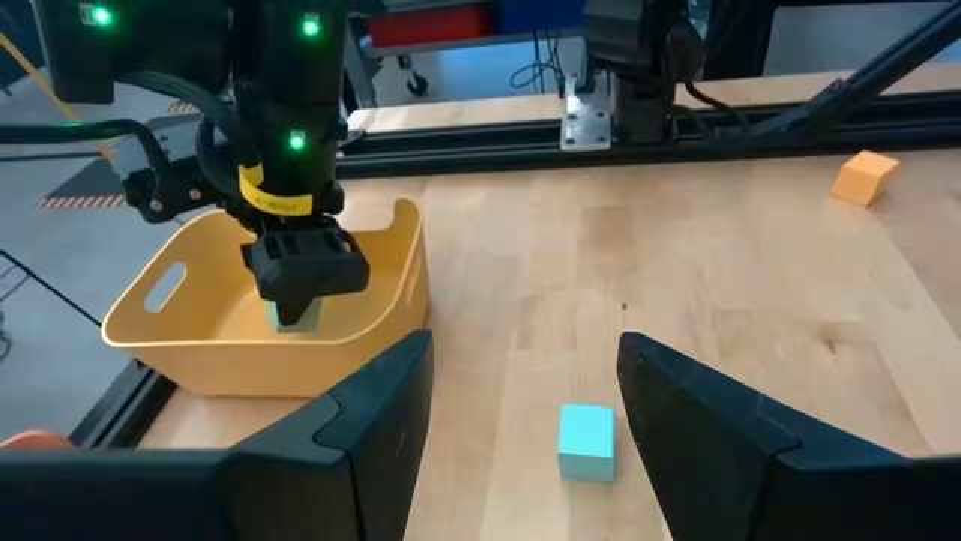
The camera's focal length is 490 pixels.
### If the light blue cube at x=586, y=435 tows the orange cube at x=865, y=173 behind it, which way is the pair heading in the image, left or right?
left

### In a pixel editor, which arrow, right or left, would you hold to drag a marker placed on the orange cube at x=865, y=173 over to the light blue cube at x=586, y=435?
left

